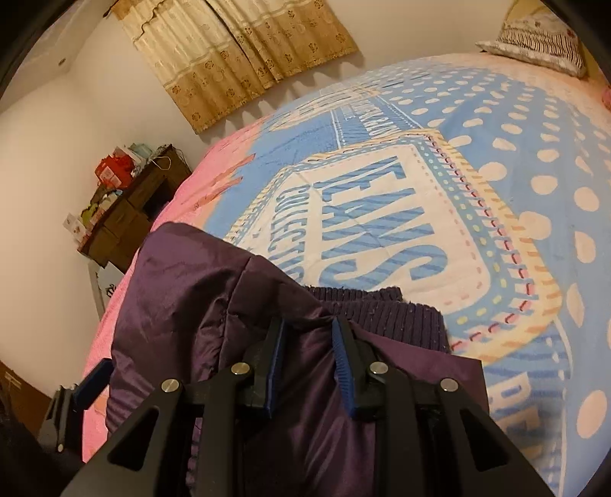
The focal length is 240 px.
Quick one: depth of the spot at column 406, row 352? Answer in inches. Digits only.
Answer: 3.8
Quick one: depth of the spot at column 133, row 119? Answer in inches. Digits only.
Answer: 56.7
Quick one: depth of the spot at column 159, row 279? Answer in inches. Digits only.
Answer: 4.9
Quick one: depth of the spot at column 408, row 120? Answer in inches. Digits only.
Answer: 11.5
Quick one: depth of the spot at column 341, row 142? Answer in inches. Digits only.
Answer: 13.2
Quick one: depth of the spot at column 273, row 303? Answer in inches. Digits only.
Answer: 4.5
